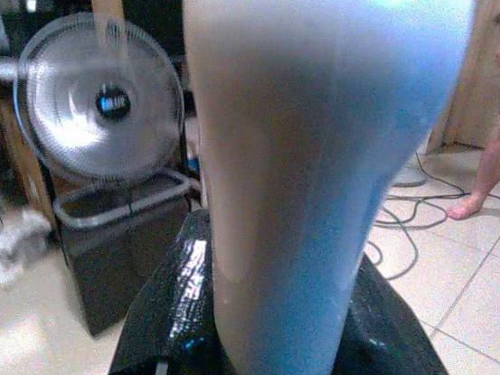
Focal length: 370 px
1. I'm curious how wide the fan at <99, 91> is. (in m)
roughly 0.416 metres
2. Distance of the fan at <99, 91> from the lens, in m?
0.905 metres.
